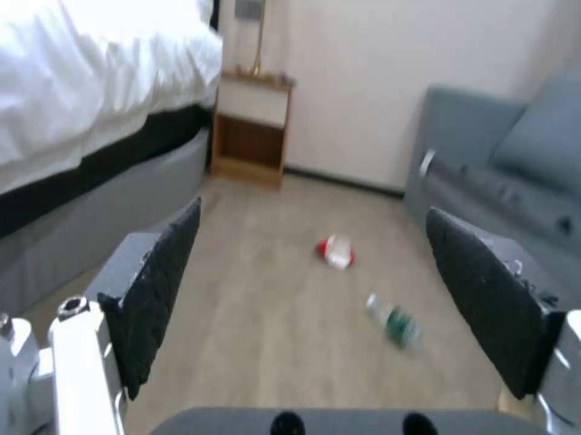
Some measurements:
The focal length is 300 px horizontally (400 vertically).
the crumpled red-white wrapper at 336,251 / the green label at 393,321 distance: 0.3 m
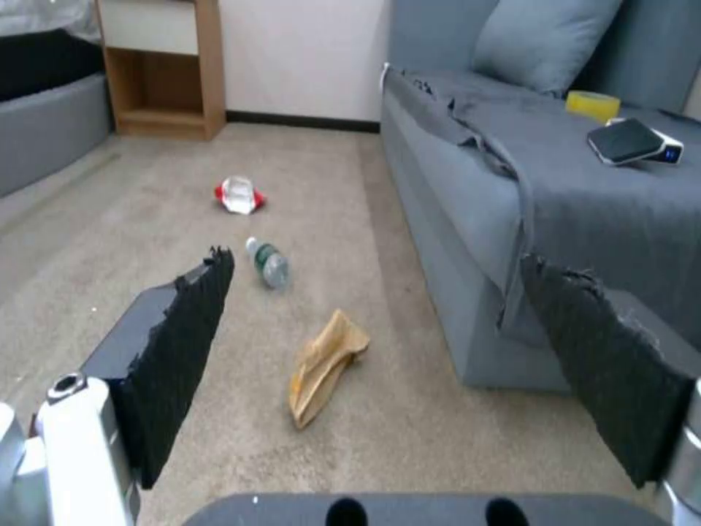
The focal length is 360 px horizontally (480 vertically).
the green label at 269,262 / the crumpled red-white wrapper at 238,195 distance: 0.4 m
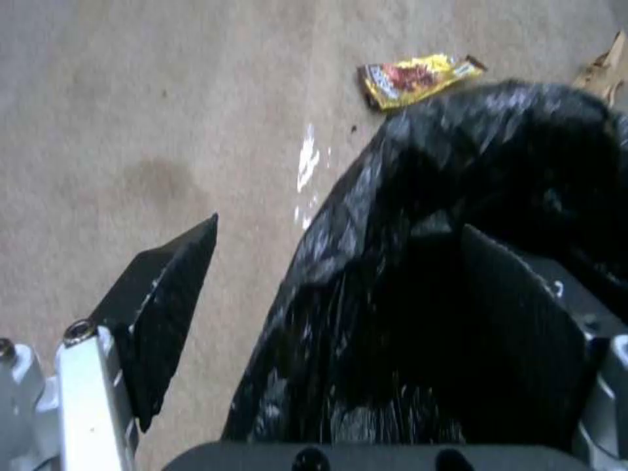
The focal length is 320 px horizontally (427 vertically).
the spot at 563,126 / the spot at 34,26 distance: 0.6 m
